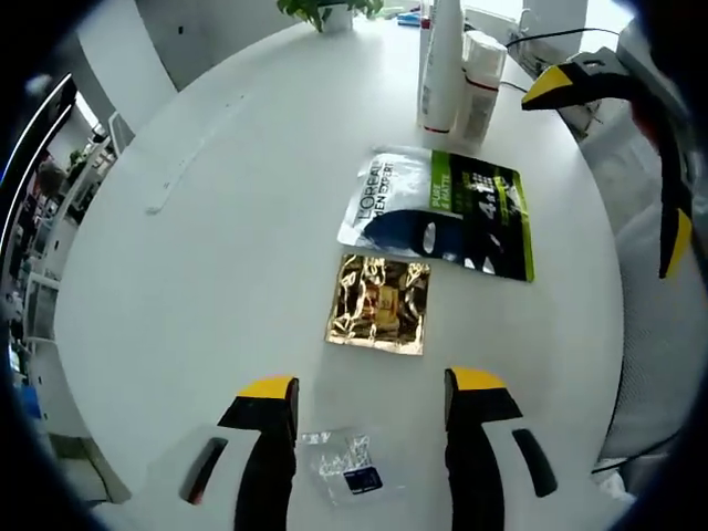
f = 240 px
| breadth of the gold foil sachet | 6.3 cm. |
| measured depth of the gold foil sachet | 15.5 cm. |
